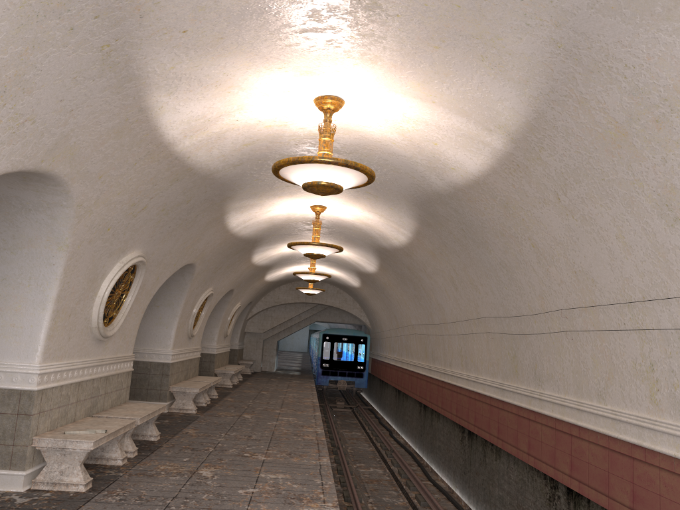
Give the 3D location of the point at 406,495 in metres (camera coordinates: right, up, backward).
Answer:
(1.23, -4.46, -10.94)

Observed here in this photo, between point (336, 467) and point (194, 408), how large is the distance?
326cm

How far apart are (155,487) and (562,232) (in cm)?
493

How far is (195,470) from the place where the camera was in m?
7.12

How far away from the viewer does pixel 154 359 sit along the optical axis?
1184 cm

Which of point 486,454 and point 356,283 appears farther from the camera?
point 356,283

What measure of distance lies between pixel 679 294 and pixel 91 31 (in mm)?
4464

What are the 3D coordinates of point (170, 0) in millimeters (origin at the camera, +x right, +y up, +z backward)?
(-1082, 1630, -3769)

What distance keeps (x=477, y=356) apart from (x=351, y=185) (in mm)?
5252

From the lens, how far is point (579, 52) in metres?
3.73

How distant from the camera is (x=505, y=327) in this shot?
27.1 feet

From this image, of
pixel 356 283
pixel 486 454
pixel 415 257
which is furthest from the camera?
pixel 356 283

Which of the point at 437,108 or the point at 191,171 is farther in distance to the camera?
the point at 191,171

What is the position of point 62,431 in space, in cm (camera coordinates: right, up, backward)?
(-297, -189, -630)

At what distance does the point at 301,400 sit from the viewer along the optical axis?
51.0 ft

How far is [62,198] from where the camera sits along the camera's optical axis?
208 inches

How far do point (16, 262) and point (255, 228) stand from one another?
5.90 m

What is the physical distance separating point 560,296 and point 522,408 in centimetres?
213

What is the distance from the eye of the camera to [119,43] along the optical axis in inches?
156

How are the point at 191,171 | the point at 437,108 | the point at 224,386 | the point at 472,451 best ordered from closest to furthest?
1. the point at 437,108
2. the point at 191,171
3. the point at 472,451
4. the point at 224,386

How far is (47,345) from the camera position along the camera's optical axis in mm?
6079

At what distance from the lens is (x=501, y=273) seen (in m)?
7.71

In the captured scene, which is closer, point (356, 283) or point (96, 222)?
point (96, 222)
